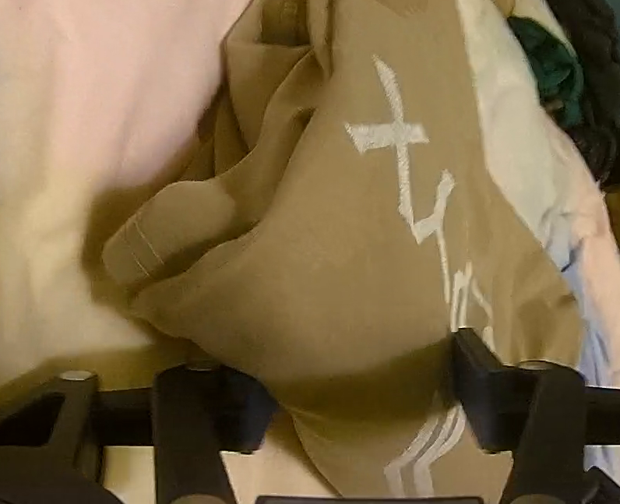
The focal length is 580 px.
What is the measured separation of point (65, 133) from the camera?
5.04 inches

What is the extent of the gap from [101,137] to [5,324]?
0.05 m

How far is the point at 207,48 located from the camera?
17.4cm

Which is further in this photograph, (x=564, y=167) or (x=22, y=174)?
(x=564, y=167)

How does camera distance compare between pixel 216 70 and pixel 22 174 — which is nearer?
pixel 22 174

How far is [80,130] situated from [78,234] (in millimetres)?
26

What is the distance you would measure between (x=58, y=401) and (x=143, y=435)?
1.6cm

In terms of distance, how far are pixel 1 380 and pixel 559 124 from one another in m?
1.32

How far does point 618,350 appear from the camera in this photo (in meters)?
0.57

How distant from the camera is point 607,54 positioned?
42.10 inches

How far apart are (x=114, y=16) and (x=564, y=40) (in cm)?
111.7

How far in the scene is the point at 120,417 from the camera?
0.09 m

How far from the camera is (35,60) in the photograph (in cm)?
12.3

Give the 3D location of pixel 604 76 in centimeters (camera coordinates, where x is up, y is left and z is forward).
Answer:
(37.6, -64.0, 109.9)

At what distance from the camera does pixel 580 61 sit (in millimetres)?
1090

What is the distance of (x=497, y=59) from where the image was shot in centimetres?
45.3

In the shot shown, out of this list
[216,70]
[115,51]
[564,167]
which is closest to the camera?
[115,51]

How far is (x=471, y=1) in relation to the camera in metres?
0.44

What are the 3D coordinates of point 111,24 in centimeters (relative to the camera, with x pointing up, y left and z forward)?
(6.1, 5.6, 14.3)

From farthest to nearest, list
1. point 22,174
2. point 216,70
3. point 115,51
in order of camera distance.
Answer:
point 216,70 > point 115,51 > point 22,174

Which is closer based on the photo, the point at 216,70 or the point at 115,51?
the point at 115,51

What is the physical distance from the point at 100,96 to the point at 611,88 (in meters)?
1.26

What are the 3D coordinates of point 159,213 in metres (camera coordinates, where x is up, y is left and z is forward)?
(0.008, 0.032, 0.119)
